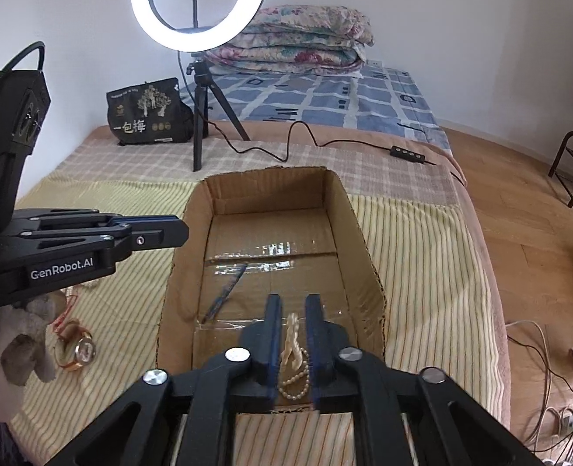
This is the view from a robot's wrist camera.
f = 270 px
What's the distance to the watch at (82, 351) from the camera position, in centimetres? roughly 21.2 cm
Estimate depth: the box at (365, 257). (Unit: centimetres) roughly 23.1 cm
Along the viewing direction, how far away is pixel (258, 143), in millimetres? roughly 508 mm
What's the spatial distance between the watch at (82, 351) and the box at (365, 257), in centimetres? roughly 31.5 cm
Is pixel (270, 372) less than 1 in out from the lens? no
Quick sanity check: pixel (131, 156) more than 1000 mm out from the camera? no
